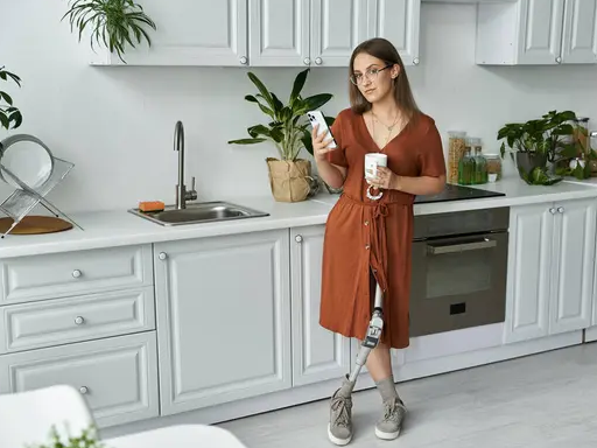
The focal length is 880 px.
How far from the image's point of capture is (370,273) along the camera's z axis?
3.31 m

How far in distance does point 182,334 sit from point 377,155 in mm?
1000

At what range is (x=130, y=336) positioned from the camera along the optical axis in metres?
3.22

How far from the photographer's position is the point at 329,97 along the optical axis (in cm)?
382

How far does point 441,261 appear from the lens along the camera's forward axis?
3.82m

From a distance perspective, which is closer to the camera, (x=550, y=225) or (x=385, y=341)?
(x=385, y=341)

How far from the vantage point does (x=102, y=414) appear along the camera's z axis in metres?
3.21

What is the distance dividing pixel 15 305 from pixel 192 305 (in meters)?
0.65

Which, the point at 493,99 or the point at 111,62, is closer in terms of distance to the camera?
the point at 111,62

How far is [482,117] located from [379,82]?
1.53 metres

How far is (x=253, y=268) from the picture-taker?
11.3ft

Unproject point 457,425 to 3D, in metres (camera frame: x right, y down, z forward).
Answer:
(0.64, 0.80, 3.49)

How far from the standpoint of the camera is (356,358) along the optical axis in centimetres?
372

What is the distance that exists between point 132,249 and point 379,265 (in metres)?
0.92

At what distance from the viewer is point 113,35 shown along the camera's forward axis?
10.5 feet

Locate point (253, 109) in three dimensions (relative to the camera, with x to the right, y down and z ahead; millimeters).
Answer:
(-200, -513, 3908)

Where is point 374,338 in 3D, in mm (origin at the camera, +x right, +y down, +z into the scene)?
(285, 428, 3259)

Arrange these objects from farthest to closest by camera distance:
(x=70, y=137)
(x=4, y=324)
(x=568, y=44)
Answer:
(x=568, y=44) → (x=70, y=137) → (x=4, y=324)

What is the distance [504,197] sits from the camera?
396 centimetres

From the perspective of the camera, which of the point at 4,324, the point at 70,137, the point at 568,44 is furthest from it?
the point at 568,44

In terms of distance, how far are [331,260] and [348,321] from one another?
243mm

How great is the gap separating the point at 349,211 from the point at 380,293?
13.1 inches
